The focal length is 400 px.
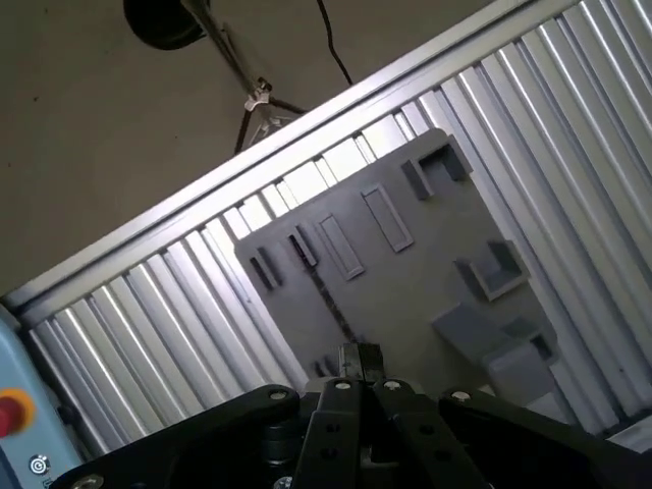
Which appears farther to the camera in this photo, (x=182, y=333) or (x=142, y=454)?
(x=182, y=333)

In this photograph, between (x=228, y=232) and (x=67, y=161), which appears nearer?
(x=228, y=232)

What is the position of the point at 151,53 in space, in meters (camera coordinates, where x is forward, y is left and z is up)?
(1.120, 0.493, 0.549)

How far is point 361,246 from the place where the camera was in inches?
13.48

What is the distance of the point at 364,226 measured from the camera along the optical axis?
34.1cm

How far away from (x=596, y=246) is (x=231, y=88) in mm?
1020

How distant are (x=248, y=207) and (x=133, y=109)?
97.7 cm

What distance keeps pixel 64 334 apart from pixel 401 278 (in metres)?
0.305

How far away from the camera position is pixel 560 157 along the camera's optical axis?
0.345m

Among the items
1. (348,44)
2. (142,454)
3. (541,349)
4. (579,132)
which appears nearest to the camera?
(142,454)

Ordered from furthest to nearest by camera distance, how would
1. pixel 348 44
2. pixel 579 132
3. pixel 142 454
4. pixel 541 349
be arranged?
1. pixel 348 44
2. pixel 579 132
3. pixel 541 349
4. pixel 142 454

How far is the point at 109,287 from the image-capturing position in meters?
0.359

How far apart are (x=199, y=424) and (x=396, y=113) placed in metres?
0.311

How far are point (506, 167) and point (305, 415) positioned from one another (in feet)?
1.012

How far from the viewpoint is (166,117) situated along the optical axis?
112.6 centimetres

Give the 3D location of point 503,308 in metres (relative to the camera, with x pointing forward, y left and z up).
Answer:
(0.346, -0.153, -0.051)

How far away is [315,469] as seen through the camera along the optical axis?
0.254ft

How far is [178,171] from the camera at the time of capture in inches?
44.50

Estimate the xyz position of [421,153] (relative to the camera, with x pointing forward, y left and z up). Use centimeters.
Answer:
(30.3, -7.1, 7.2)

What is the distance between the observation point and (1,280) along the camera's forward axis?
3.805 ft

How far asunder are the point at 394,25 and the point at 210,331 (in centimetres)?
105.0

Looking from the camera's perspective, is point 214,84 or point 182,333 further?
point 214,84

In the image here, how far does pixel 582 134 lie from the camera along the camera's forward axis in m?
0.344
